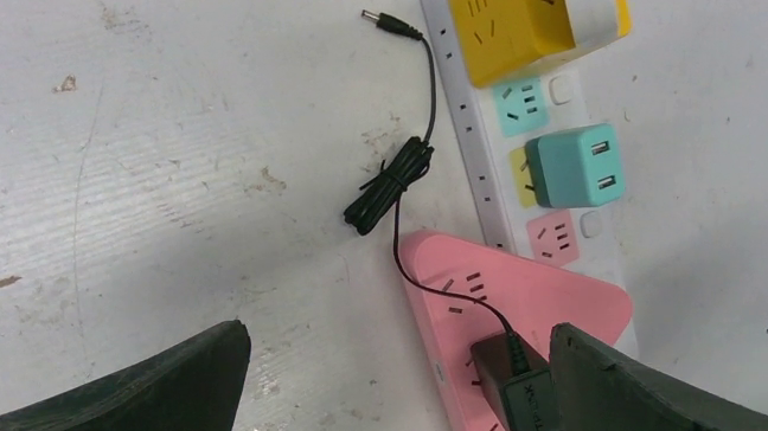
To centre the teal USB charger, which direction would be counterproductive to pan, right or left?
left
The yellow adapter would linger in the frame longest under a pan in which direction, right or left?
right
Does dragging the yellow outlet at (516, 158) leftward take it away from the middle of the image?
no
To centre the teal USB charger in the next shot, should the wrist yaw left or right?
right
